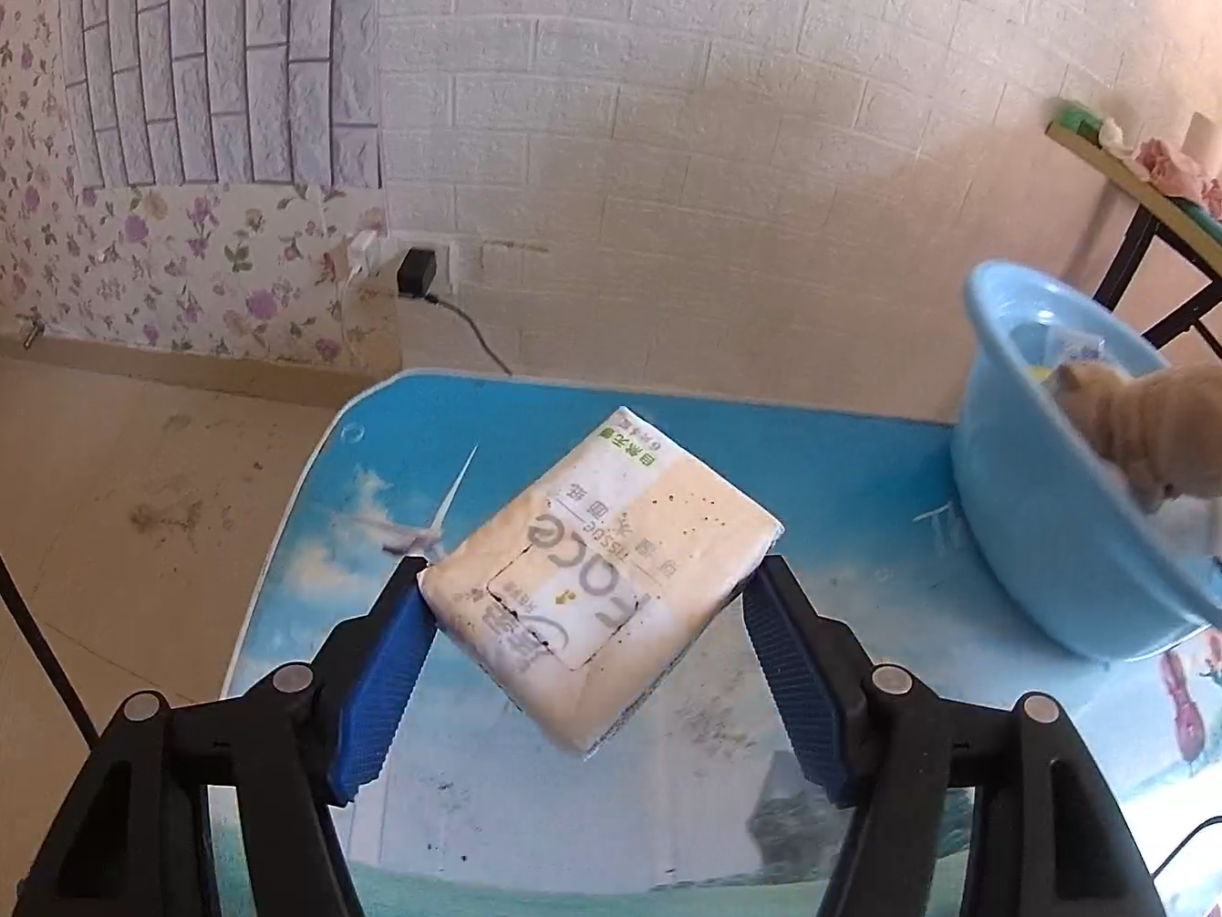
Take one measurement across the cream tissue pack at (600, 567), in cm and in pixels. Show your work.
True span ≈ 4.6 cm
Edges: (522, 491), (688, 652)
Apparent span = √((688 - 522)² + (652 - 491)²) = 231 px
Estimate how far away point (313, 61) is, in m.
0.55
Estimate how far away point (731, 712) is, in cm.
16.2
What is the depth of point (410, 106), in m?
0.60
